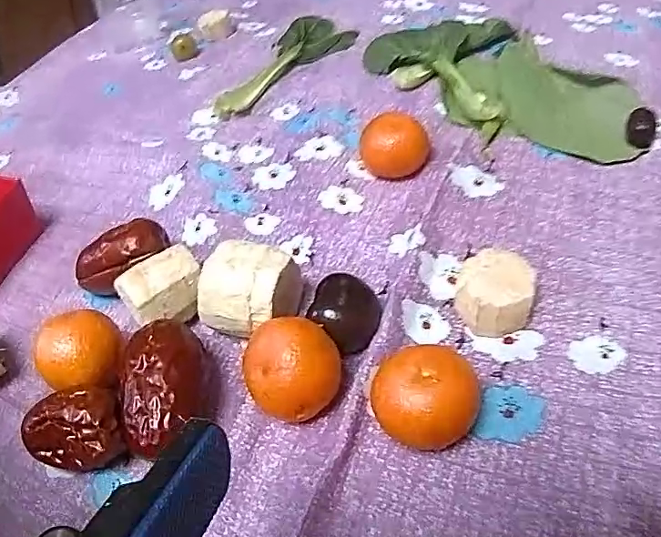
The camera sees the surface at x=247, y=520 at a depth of 6.3 inches.
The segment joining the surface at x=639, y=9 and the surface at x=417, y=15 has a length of 8.7 inches.
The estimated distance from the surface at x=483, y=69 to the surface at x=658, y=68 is 5.8 inches.
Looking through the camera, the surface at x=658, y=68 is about 13.6 inches away.
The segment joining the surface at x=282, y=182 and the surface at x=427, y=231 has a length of 3.4 inches.
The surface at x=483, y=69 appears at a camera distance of 13.1 inches.
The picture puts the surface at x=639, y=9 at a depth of 17.3 inches.
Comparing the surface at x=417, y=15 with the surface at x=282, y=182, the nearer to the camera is the surface at x=282, y=182.
